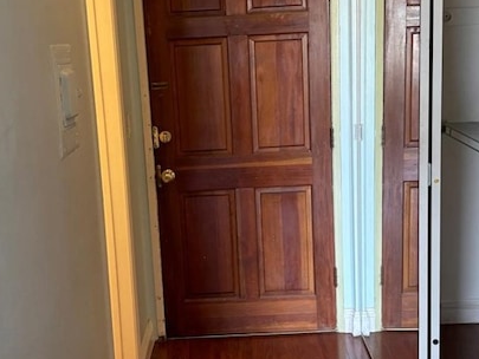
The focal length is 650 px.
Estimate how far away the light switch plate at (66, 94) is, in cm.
183.7
